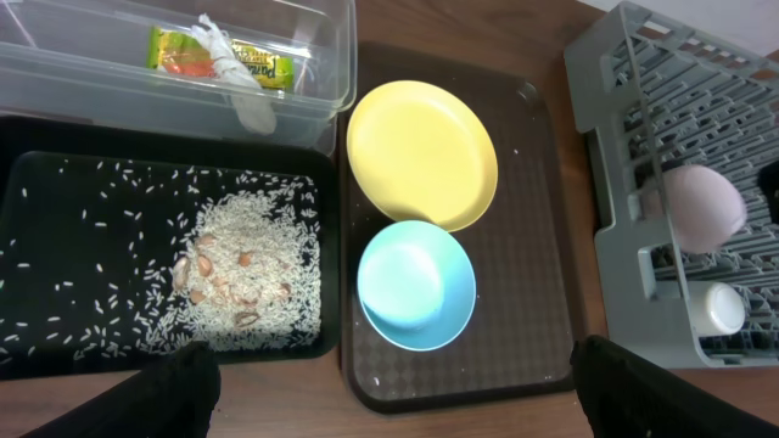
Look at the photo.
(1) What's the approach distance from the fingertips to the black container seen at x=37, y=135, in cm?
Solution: 23.4 cm
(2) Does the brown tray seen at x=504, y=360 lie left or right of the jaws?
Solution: right
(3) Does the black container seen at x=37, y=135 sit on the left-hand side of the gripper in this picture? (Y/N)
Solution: Y
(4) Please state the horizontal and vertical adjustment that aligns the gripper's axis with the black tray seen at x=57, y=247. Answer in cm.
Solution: left by 26.3 cm / down by 8.3 cm
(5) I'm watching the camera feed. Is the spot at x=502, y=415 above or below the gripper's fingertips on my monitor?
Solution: below
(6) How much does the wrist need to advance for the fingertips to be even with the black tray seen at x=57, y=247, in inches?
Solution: 7.7 in
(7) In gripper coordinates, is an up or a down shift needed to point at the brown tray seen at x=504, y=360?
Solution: down
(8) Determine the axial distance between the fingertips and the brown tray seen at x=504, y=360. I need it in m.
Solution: 0.245 m
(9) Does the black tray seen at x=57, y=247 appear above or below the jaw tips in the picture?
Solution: above
